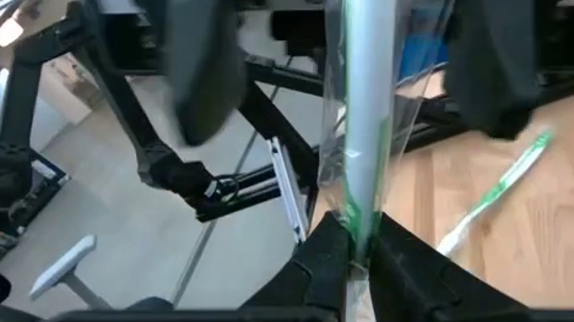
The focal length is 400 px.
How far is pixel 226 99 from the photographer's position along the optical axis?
0.312 feet

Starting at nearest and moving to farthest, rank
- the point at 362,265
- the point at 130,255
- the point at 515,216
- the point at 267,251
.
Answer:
the point at 362,265
the point at 515,216
the point at 267,251
the point at 130,255

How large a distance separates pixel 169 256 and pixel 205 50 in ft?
9.02

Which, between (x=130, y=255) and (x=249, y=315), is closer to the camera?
(x=249, y=315)

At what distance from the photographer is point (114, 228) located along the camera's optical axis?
3595 millimetres

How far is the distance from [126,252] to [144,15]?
325.2 centimetres

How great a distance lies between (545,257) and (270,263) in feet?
5.64

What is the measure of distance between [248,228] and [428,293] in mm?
2290

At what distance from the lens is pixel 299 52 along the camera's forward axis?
6.19 inches

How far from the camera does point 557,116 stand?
0.42m

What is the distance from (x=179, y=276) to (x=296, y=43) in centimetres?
245.5

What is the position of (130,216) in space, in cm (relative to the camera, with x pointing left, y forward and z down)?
(135.5, 357.2, 48.1)

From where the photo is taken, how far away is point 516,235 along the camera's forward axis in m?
0.36

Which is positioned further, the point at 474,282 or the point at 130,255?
the point at 130,255

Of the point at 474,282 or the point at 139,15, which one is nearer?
the point at 474,282

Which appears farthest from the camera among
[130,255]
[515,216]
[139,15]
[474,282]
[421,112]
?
[130,255]

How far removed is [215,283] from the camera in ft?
7.05

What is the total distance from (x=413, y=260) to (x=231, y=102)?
57 mm

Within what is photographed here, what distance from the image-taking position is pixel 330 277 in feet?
0.23

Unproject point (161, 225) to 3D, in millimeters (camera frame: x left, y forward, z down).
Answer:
(937, 3063, 488)

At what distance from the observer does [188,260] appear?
2485 mm

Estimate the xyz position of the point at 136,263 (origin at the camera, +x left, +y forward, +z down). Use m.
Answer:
(1.047, 2.867, 0.722)

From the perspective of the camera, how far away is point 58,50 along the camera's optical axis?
0.65m
